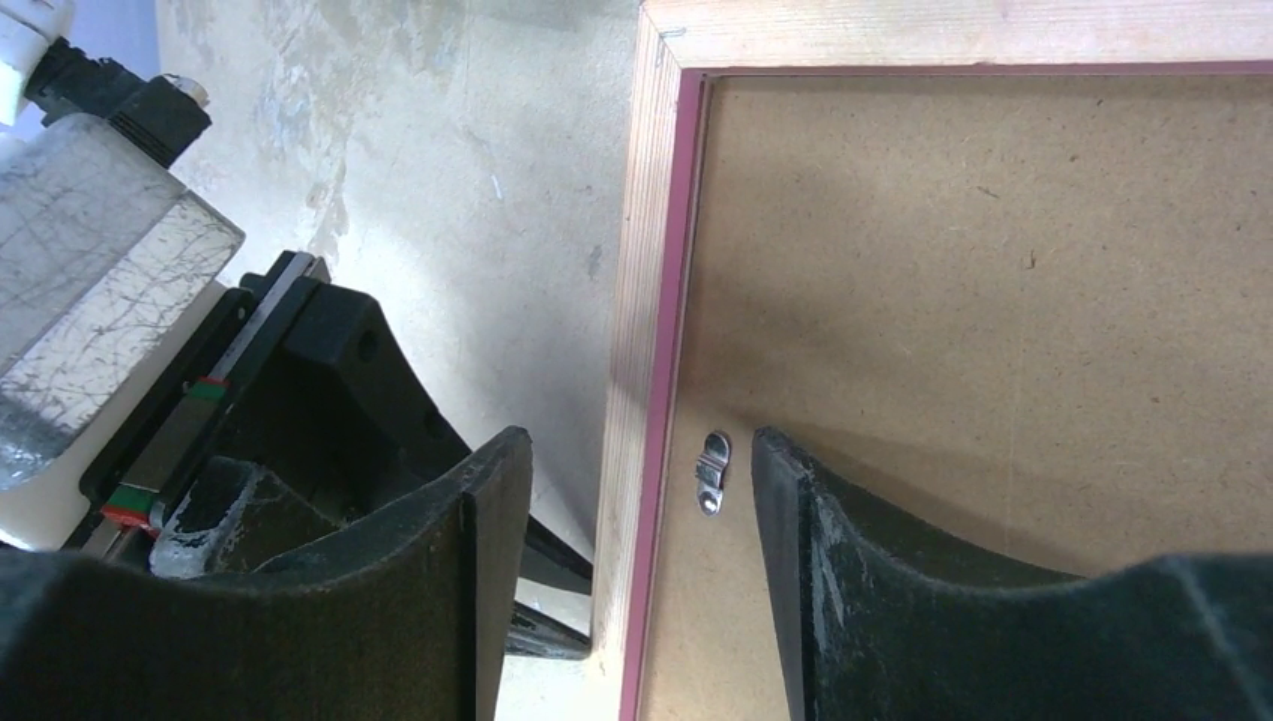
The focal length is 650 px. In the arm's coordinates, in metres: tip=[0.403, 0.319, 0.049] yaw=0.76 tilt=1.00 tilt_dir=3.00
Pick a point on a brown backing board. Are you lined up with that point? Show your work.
Brown backing board: pixel (979, 301)
Where the gripper would land if lowered straight down: (714, 417)
Error right in the image ≈ 0.061 m
Error up in the image ≈ 0.033 m
Image right, in the arm's axes = (cos(yaw), sin(yaw)) = (cos(0.76), sin(0.76)) = (0.725, 0.689)
Image up, in the arm's axes = (-sin(yaw), cos(yaw)) = (-0.689, 0.725)
Move = error right × image right + error up × image up = 0.061 × (0.725, 0.689) + 0.033 × (-0.689, 0.725) = (0.021, 0.066) m
Goal = tip + move = (0.403, 0.319) + (0.021, 0.066) = (0.424, 0.385) m
Distance to move = √(0.021² + 0.066²) = 0.069 m
Lined up (within 0.02 m)? 0.069 ≥ 0.02, so no
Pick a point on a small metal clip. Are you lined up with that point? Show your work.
Small metal clip: pixel (713, 461)
Where the gripper would land if lowered straight down: (714, 417)
Error right in the image ≈ 0.001 m
Error up in the image ≈ -0.012 m
Image right, in the arm's axes = (cos(yaw), sin(yaw)) = (cos(0.76), sin(0.76)) = (0.725, 0.689)
Image up, in the arm's axes = (-sin(yaw), cos(yaw)) = (-0.689, 0.725)
Move = error right × image right + error up × image up = 0.001 × (0.725, 0.689) + (-0.012) × (-0.689, 0.725) = (0.009, -0.008) m
Goal = tip + move = (0.403, 0.319) + (0.009, -0.008) = (0.412, 0.311) m
Distance to move = √(0.009² + (-0.008)²) = 0.012 m
Lined up (within 0.02 m)? 0.012 < 0.02, so yes
